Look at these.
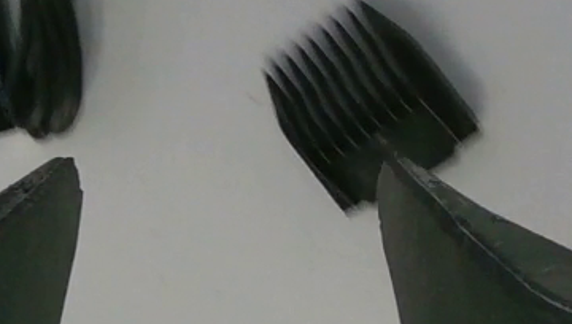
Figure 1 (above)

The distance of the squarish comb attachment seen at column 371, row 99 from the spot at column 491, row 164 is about 4.1 cm.
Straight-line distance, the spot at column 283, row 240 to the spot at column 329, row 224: 1.8 cm.
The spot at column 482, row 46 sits 19.9 cm from the camera.
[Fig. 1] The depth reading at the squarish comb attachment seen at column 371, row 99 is 20.4 cm.
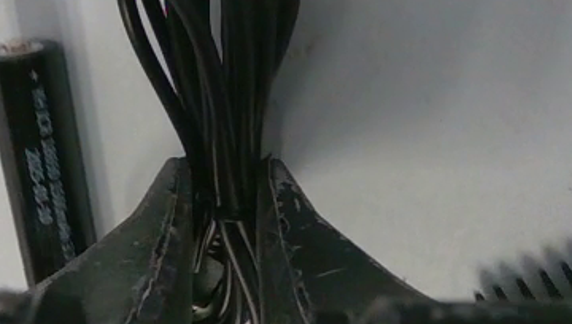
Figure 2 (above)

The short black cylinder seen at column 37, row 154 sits 15.5 cm from the camera.
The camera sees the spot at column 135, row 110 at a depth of 15.9 cm.
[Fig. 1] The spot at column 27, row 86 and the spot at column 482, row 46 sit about 14.8 cm from each other.
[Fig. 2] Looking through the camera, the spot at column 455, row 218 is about 14.5 cm away.
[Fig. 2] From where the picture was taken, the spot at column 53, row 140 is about 15.5 cm away.
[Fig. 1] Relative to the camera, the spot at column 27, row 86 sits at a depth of 22.8 cm.
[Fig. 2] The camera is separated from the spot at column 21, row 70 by 14.7 cm.
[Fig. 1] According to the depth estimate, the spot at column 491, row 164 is 21.1 cm from the camera.
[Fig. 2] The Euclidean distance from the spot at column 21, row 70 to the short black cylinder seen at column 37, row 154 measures 2.0 cm.
